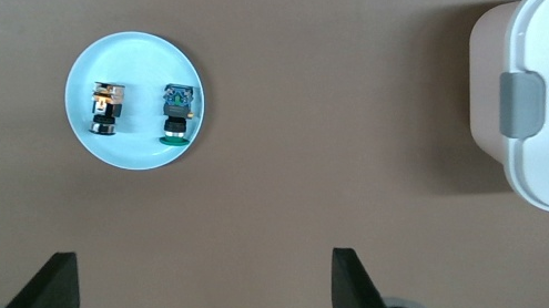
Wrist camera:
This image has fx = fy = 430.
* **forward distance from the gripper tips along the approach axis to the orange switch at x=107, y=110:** 15 inches
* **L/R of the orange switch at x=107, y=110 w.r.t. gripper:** left
